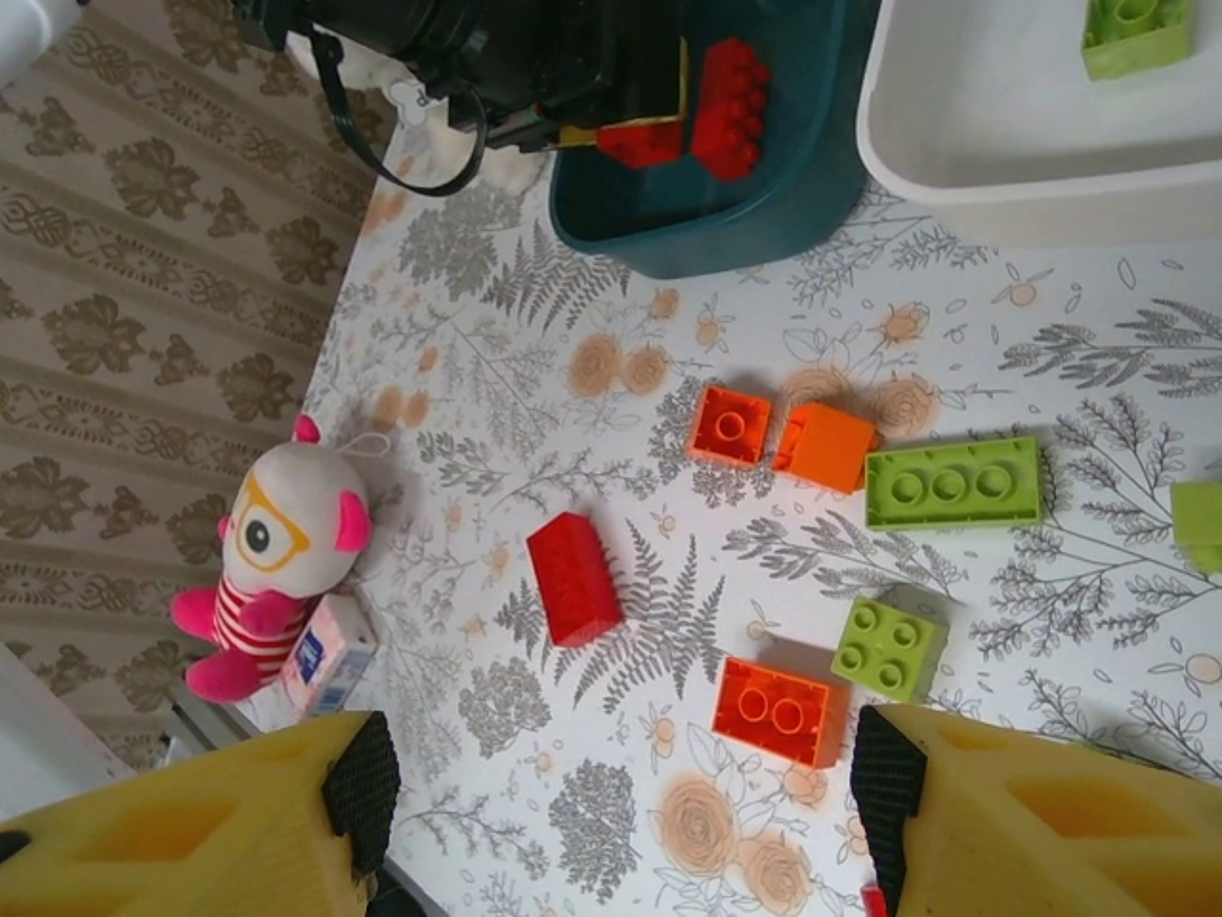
Query: Turn the picture a full 360 degrees. Is the orange lego at (787, 715) now to the right or left of the red lego at (579, 597)?
Result: Right
Query: Moving the center of a region of interest from the orange lego at (787, 715) over to the red lego at (579, 597), is the horizontal move to the right or left?
Result: Left
Query: Which of the orange lego at (787, 715) or the lime green lego at (982, 482) would a wiper moving upward from the image's bottom border reach sooner?
Result: The orange lego
